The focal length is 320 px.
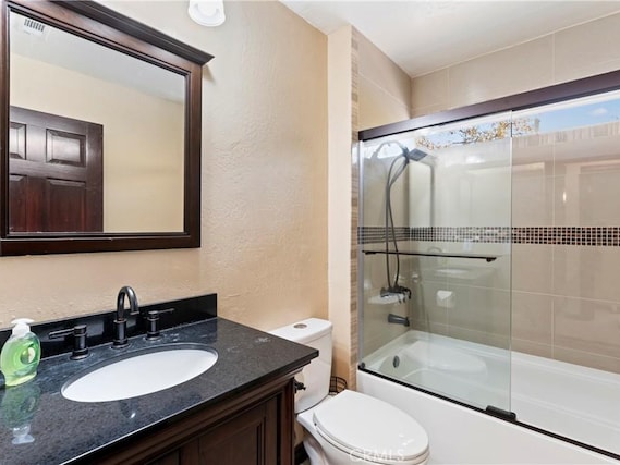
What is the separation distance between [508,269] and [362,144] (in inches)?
47.7

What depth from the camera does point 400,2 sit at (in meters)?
1.74

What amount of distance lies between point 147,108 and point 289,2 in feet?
3.35

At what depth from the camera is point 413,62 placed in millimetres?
2420

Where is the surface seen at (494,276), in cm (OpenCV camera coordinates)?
(117, 28, 206)

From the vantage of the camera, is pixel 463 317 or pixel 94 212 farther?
pixel 463 317

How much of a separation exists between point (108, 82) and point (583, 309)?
268 centimetres

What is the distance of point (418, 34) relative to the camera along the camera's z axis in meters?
2.04

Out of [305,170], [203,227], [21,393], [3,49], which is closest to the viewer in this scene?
[21,393]

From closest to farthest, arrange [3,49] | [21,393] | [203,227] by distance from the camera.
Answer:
1. [21,393]
2. [3,49]
3. [203,227]

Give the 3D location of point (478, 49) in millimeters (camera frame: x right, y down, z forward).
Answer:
(1166, -1263, 2236)

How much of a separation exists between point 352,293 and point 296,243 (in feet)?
1.54

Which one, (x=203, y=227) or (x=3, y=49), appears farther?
(x=203, y=227)

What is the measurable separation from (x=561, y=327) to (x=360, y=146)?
169 cm

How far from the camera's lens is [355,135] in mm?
1955

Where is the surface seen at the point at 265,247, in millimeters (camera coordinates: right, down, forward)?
(-219, 75, 1595)

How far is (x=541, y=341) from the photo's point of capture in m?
2.08

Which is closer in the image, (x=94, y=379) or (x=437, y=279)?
(x=94, y=379)

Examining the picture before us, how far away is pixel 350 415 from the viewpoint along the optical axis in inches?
56.4

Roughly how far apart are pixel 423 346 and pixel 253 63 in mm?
2054

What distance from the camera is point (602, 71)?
1.91 metres

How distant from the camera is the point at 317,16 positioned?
5.95ft

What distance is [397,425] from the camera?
1353mm
